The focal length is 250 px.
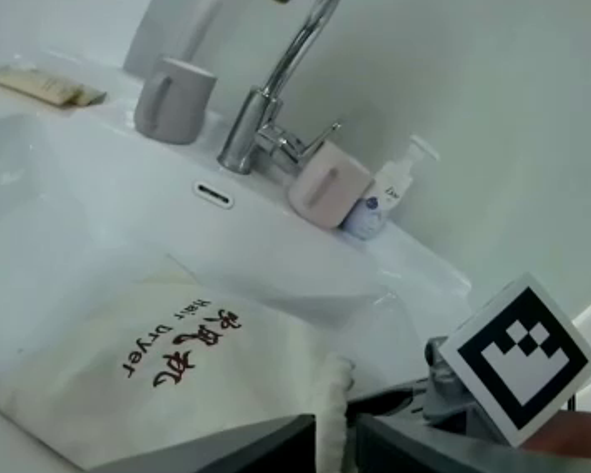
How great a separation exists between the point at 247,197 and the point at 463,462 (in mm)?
323

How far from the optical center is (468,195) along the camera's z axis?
0.511 metres

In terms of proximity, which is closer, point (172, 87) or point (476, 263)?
point (172, 87)

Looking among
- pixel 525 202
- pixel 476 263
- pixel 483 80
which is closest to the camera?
pixel 483 80

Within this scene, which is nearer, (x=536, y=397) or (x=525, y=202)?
(x=536, y=397)

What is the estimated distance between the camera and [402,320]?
32.1 centimetres

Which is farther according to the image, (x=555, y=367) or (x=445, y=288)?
(x=445, y=288)

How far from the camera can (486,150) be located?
1.525 ft

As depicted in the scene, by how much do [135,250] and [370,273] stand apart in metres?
0.333

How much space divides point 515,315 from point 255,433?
0.412 feet

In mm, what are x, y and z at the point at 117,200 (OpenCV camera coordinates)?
(-237, -56, 316)

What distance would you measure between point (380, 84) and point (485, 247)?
1.552 feet

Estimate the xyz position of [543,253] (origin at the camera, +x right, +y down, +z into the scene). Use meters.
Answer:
(0.720, 0.012, 0.532)

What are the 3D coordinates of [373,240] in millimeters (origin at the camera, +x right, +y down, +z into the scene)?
(132, 4, 416)

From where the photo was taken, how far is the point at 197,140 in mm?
364

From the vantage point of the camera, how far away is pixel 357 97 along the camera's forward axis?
0.470 m

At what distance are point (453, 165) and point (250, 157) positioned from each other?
42.9 cm

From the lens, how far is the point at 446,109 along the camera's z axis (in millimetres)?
449

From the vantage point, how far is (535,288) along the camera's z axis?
0.287ft

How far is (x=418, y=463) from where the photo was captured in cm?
4.5

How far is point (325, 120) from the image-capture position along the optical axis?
0.494 meters

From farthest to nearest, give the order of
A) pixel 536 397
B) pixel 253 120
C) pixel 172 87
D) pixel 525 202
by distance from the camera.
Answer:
pixel 525 202 → pixel 253 120 → pixel 172 87 → pixel 536 397

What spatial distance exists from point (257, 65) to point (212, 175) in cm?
29.8
